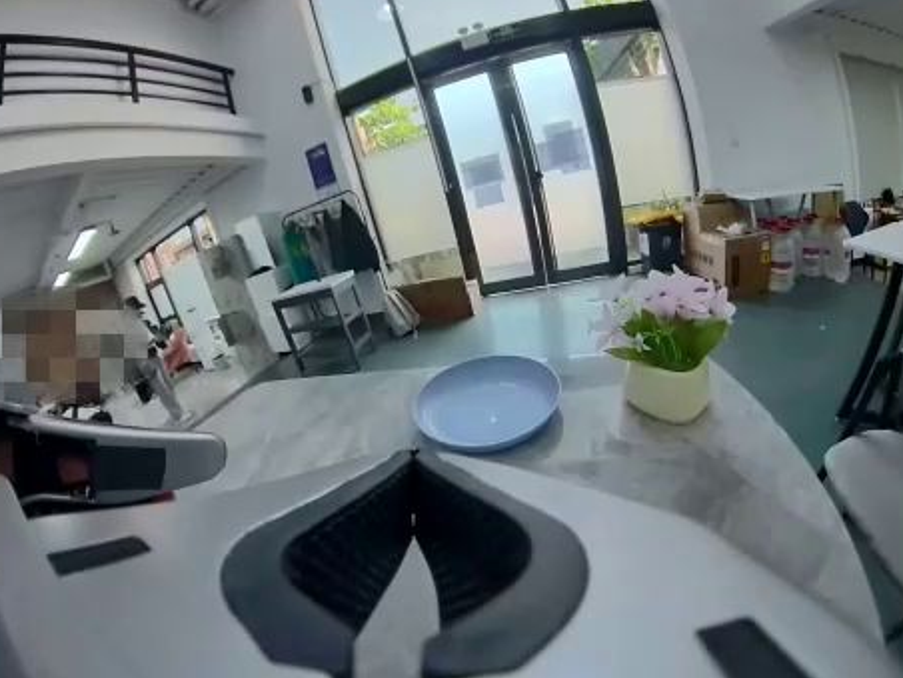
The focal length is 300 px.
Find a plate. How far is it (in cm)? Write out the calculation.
Location: (492, 403)
Endpoints: (414, 405), (556, 405)
Apparent span = 556 - 414 = 142 px
Real span ≈ 23.9 cm
Distance from the camera = focal length × real span / apparent span = 300 × 23.9 / 142 = 50.5 cm
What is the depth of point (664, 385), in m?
0.315
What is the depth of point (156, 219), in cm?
371.9
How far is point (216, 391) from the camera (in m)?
3.297
